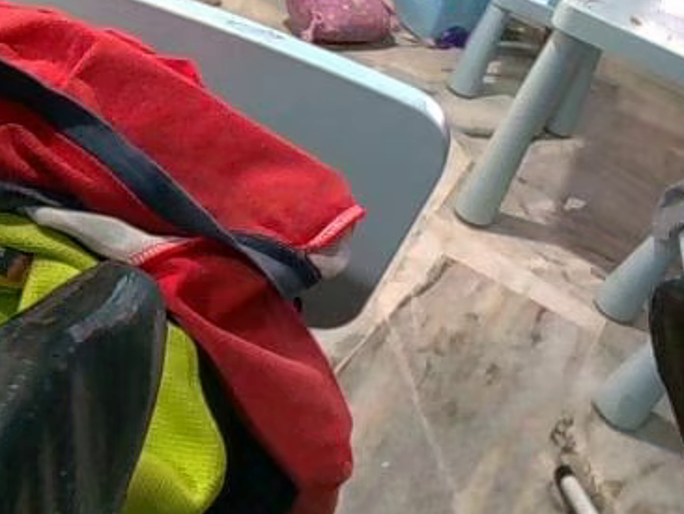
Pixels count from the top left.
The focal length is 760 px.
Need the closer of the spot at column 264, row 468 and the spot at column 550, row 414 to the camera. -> the spot at column 264, row 468
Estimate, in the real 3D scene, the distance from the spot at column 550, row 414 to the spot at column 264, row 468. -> 88.3 cm
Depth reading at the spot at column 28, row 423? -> 6.4 cm
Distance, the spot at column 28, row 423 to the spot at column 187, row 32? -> 38.9 cm
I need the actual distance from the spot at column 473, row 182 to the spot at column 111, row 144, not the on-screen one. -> 110.6 cm
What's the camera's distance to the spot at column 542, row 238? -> 138.7 cm
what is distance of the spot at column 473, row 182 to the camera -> 132.8 cm
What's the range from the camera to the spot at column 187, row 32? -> 42.2 cm
